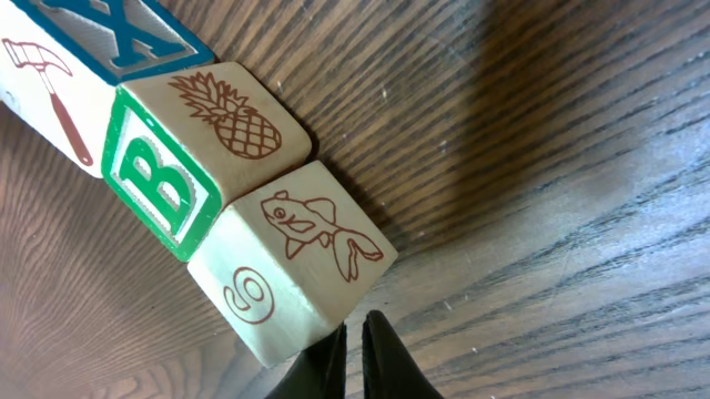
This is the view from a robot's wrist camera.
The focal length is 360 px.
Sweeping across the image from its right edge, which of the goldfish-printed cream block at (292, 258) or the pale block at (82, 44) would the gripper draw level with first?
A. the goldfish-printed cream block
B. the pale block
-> A
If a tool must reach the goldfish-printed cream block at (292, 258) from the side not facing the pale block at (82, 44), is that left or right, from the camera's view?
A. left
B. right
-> B
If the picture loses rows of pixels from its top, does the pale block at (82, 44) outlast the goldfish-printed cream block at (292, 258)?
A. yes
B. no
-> B
